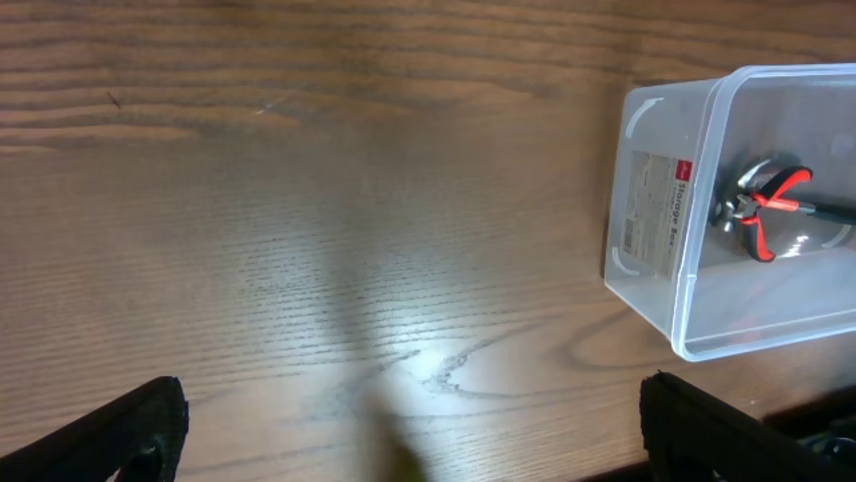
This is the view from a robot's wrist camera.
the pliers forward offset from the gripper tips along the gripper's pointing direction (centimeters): 26.0
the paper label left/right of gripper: right
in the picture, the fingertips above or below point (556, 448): above
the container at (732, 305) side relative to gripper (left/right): right
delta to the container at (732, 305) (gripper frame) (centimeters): 29.4 to the right / 16.9 down / 28.1 forward
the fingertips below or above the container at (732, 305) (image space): below
